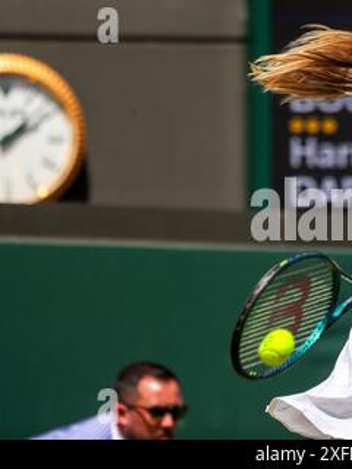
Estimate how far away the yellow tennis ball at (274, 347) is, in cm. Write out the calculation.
Edge pixels: (276, 329), (276, 366)
True size ~ 8.1 cm
Size in the image = 366 - 329 = 37 px
Focal length ~ 3880 px
Distance from the camera = focal length * true size / size in the image = 3880 * 8.1 / 37 = 849.4 cm
